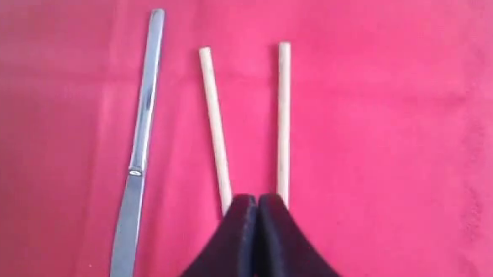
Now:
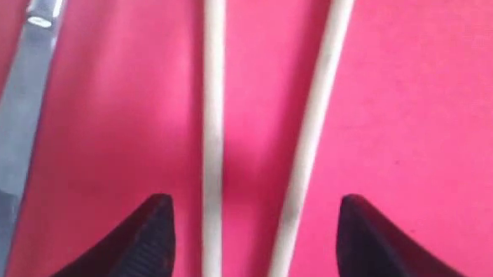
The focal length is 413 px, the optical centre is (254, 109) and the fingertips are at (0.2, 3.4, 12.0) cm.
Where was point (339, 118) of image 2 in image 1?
[297, 202]
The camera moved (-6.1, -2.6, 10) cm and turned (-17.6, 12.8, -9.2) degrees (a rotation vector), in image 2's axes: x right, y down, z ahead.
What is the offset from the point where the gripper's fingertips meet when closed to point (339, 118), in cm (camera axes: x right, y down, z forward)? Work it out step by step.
Same point in image 1: (297, 202)
Lens distortion: small
Without the rotation = (297, 202) rotated by (17.6, -12.8, 9.2) degrees = (199, 72)
Disparity in x = 199 - 339 = -140 px
Pixels from centre = 199 - 254 = -55 px
Depth = (focal length * move right - pixels from centre * move ahead) / disparity = (413 * (-6.1) - (-55) * 10) / (-140) = (-2519.3 - (-550)) / (-140) = -1969.3 / (-140) = 14.1 cm
Right of the camera = (x - centre x) * depth / focal length = (339 - 254) * 14.1 / 413 = 2.9 cm
Down from the camera = (y - centre y) * depth / focal length = (118 - 109) * 14.1 / 413 = 0.3 cm
Offset = (right, down, depth) - fingertips = (2.9, 0.3, 14.1) - (0.2, 3.4, 12.0) = (2.7, -3.1, 2.1) cm
Would closing now pinch that exact spot? no
